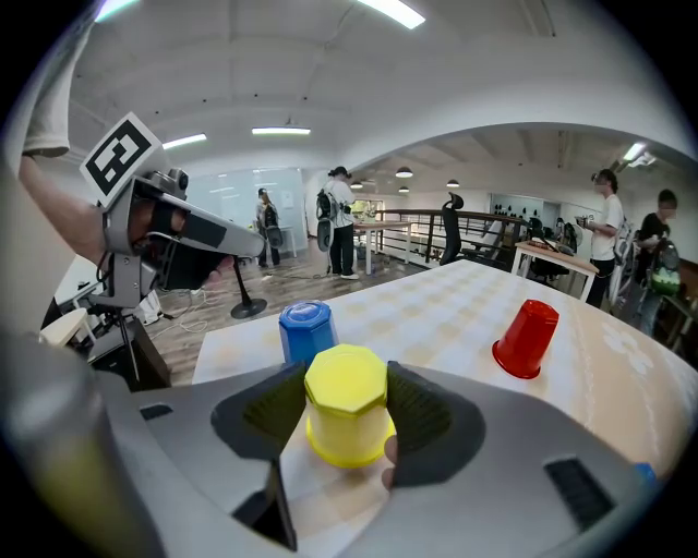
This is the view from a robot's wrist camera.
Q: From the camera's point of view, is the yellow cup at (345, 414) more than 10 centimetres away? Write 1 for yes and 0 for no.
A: 0
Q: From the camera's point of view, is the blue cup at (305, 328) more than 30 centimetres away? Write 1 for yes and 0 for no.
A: 0
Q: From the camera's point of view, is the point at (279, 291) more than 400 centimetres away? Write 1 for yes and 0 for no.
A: 0
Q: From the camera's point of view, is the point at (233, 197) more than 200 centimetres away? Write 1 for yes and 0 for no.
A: 1
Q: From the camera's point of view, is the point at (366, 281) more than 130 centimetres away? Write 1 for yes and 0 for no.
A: 1
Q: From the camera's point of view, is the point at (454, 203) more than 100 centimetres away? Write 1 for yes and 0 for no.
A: 1
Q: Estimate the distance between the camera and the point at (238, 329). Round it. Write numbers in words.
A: twenty-four centimetres
